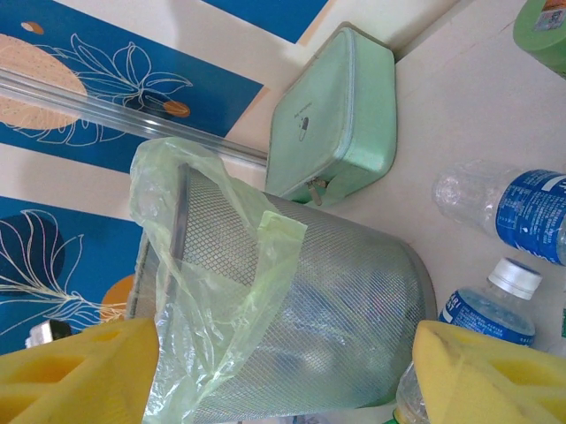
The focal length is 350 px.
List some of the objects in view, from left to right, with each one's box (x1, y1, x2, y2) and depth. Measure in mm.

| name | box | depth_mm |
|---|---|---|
| metal mesh trash can | [129, 166, 436, 423] | 305 |
| green plastic bag | [130, 138, 306, 423] | 237 |
| mint green case | [265, 27, 396, 206] | 463 |
| plastic bottle | [394, 258, 542, 424] | 263 |
| plastic bottle | [432, 160, 566, 265] | 244 |

